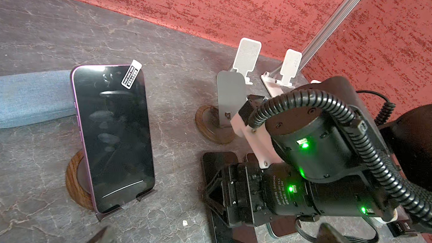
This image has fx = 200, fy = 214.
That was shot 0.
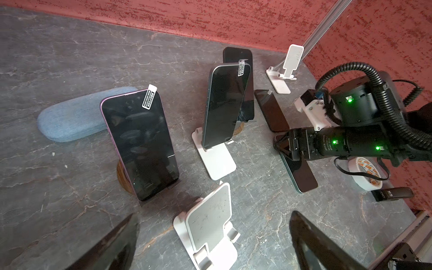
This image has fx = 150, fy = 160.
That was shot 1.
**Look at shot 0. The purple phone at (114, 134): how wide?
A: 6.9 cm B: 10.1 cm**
A

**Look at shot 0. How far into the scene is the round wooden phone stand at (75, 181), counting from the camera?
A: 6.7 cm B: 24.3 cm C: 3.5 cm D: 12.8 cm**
B

